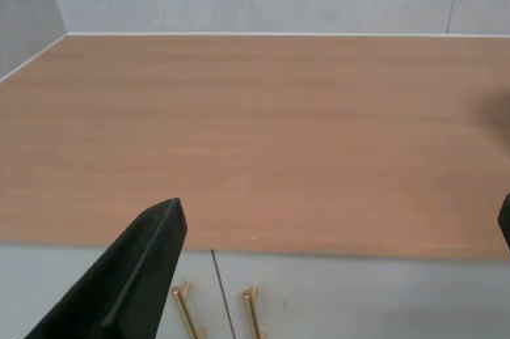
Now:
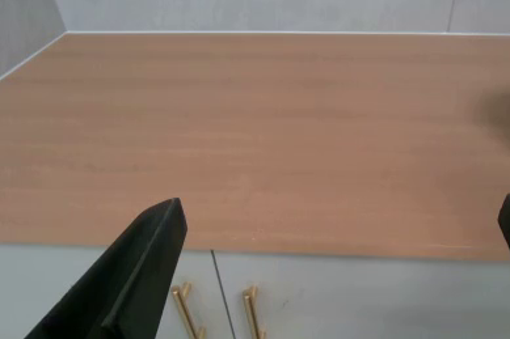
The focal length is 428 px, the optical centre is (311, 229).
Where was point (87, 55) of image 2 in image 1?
[88, 56]
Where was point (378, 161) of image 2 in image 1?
[377, 162]
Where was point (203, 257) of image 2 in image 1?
[204, 257]
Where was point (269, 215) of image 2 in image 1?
[269, 215]
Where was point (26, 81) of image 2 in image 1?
[27, 82]
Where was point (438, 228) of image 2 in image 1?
[437, 228]
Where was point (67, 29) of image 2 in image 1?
[68, 30]
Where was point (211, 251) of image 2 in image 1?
[211, 251]
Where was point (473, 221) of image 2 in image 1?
[473, 221]
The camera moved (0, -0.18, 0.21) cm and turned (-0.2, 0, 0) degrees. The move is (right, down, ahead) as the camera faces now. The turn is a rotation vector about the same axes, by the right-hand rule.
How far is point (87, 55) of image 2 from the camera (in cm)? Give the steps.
In image 1: (88, 56)
Lens distortion: small
With the camera's turn undone = (88, 56) rotated by (0.2, 0, 0) degrees = (88, 54)
Disparity in x = 88 − 87 = 1 px, too small to triangulate
Depth ≈ 78.7 cm
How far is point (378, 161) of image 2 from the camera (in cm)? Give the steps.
In image 1: (377, 162)
Lens distortion: small
With the camera's turn undone = (377, 162) rotated by (0.2, 0, 0) degrees = (377, 160)
Disparity in x = 377 − 378 = -1 px, too small to triangulate
Depth ≈ 51.9 cm
